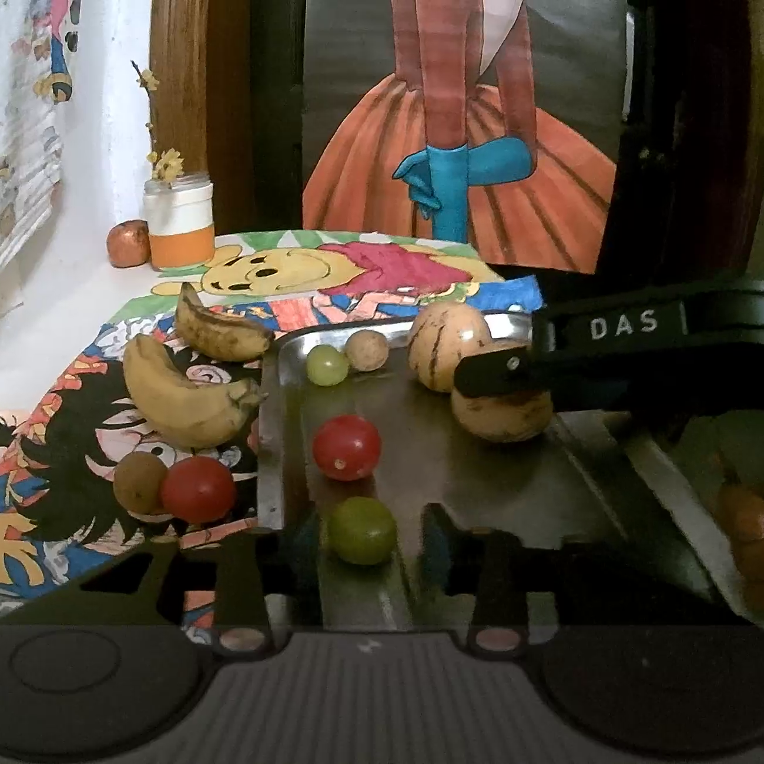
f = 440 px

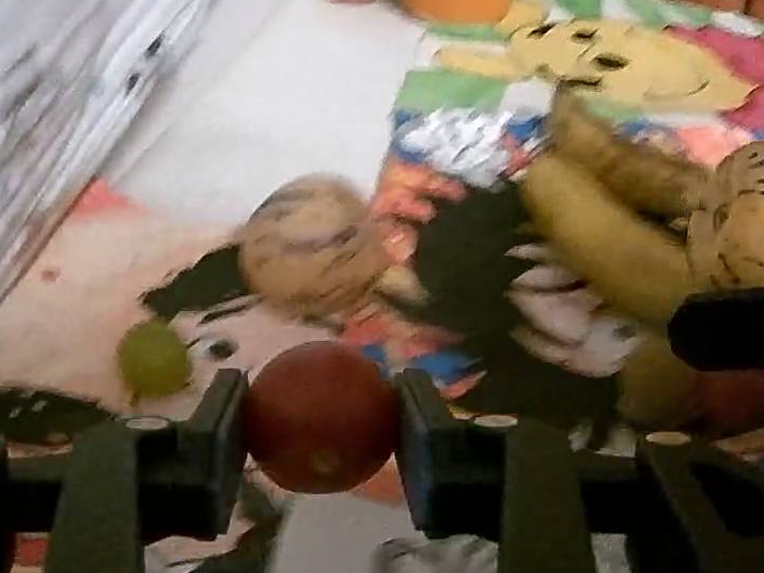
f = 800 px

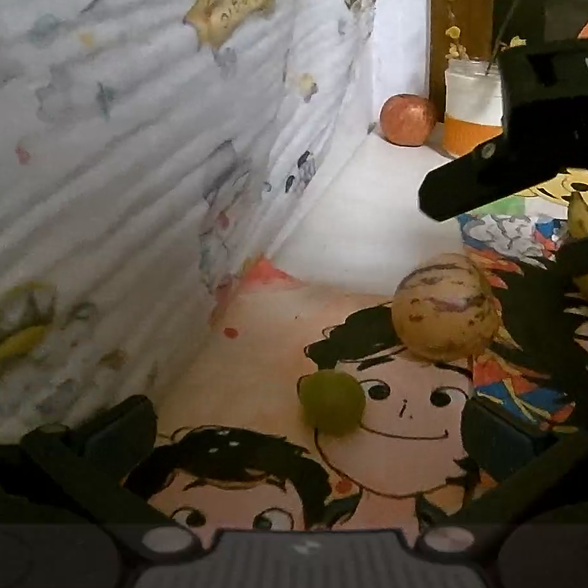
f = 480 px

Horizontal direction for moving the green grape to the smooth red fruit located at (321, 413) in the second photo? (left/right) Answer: right
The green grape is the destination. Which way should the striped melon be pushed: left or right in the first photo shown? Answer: left
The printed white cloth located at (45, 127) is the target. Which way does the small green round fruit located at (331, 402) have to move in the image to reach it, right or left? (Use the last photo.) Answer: left
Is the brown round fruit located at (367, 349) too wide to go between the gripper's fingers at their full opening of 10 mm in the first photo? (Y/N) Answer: Y.
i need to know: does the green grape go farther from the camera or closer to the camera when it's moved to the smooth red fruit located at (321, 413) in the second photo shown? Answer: closer
